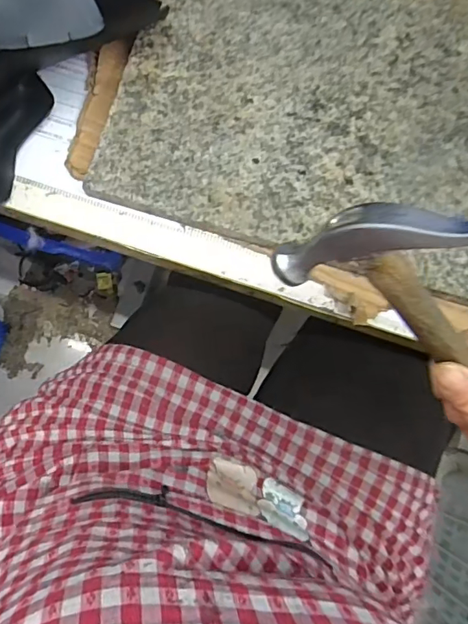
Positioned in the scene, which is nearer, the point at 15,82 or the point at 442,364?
the point at 442,364

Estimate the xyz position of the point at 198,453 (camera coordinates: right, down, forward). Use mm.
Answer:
(-38, 128, 476)

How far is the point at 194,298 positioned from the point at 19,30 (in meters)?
0.32

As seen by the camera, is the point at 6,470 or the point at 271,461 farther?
the point at 271,461

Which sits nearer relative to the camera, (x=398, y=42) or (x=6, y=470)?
(x=6, y=470)

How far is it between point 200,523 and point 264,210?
10.11 inches

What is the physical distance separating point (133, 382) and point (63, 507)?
15.8cm

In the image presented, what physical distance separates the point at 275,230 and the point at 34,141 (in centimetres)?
24.5

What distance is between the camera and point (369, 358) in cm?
56.4

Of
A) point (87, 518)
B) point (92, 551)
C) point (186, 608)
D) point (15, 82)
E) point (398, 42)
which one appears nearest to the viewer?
point (186, 608)

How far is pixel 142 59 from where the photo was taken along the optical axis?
451 millimetres

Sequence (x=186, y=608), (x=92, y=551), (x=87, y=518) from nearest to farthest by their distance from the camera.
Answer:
1. (x=186, y=608)
2. (x=92, y=551)
3. (x=87, y=518)

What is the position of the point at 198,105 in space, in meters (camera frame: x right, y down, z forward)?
(-0.036, -0.193, 0.452)

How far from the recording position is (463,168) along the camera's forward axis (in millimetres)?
476

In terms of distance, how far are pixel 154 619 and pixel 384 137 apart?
415 millimetres

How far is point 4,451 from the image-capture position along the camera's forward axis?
480 millimetres

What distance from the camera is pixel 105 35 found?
0.46m

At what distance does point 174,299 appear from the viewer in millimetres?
562

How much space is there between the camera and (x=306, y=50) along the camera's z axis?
0.47 meters

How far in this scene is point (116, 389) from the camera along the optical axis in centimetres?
50.0

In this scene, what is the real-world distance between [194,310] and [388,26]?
342mm

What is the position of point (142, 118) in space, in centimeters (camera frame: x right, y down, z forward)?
(-8.7, -18.1, 44.4)

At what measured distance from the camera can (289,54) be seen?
470 mm
